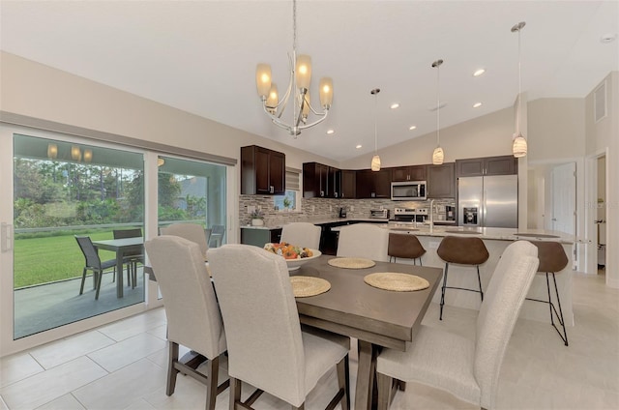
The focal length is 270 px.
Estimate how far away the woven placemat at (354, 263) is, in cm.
213.5
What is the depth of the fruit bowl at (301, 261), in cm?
179.8
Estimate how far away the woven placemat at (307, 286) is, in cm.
154.6
